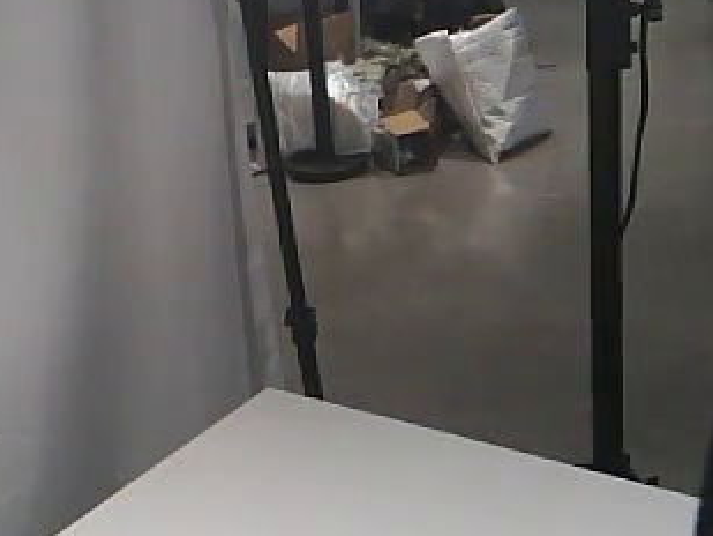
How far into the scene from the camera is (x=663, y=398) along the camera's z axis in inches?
90.71

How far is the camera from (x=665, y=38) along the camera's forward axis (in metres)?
5.020

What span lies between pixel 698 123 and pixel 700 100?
299mm

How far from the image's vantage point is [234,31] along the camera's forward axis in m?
1.067

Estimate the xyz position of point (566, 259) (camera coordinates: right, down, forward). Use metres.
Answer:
(0.530, -0.022, 2.972)

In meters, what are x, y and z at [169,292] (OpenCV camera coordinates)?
(-0.171, 0.022, 1.027)

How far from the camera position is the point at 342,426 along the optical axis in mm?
909

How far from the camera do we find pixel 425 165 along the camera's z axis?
3.584 metres

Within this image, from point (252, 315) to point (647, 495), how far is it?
44.8 centimetres

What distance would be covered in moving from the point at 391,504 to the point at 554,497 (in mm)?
111

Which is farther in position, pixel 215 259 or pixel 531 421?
pixel 531 421

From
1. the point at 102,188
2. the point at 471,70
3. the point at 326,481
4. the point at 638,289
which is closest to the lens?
the point at 326,481

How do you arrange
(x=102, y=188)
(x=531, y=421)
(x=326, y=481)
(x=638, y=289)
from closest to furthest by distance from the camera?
(x=326, y=481) < (x=102, y=188) < (x=531, y=421) < (x=638, y=289)

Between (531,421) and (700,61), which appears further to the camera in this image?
(700,61)

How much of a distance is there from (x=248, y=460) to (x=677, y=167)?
9.633 feet

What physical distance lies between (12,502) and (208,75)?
412mm

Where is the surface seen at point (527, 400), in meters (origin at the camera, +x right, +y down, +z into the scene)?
(0.336, 0.263, 2.324)

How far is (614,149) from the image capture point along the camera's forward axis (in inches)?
50.27

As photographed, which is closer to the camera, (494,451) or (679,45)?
(494,451)

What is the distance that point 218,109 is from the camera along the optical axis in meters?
1.036

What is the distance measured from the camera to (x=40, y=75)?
2.922 feet

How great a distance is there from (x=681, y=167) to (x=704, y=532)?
11.764 ft

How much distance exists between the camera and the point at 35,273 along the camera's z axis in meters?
0.916
